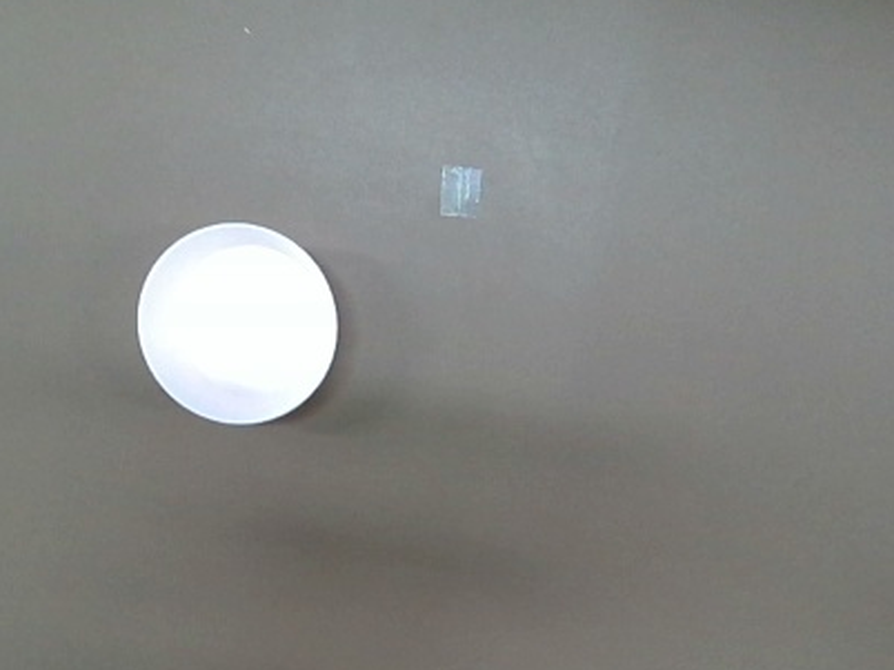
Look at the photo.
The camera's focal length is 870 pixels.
- Is the white bowl small enough across to fit a 5 cm opening?
- No
- depth from camera for the white bowl
No need to be exact.
- Roughly 55 cm from the viewpoint.
